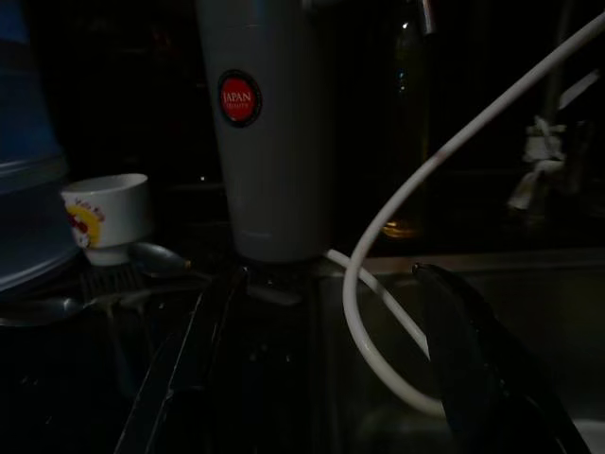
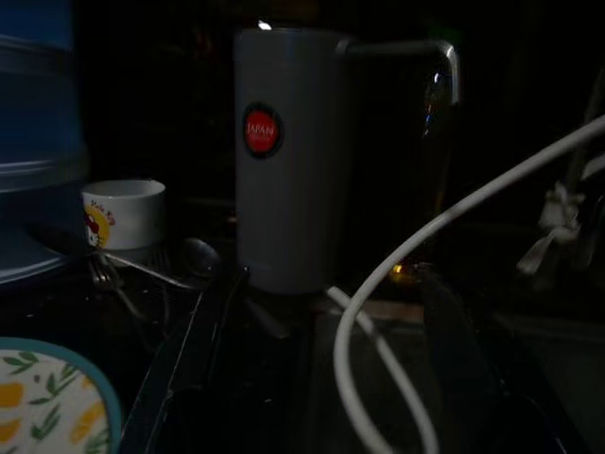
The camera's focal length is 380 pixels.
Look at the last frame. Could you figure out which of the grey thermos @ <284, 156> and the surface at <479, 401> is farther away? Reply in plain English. The grey thermos @ <284, 156> is more distant.
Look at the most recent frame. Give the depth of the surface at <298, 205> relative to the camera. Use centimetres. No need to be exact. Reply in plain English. The camera is 35 centimetres from the surface at <298, 205>.
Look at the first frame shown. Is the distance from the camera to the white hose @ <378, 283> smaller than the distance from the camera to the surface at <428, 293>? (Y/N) N
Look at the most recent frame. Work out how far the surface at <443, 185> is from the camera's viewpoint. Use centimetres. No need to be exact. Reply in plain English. It's about 39 centimetres away.
